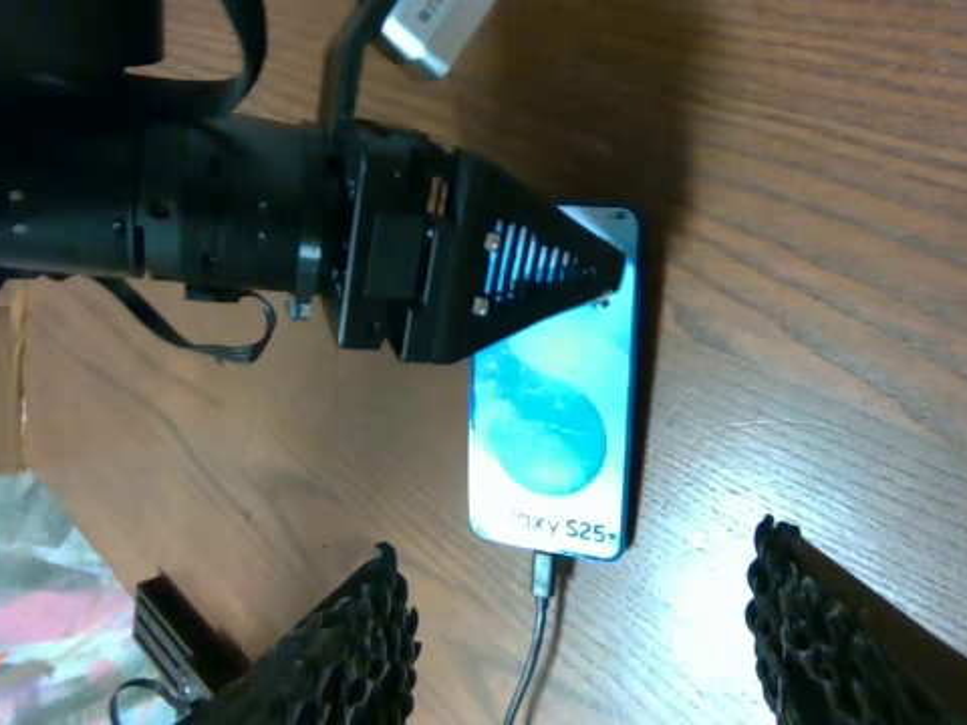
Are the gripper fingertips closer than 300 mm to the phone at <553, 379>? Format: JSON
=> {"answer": true}
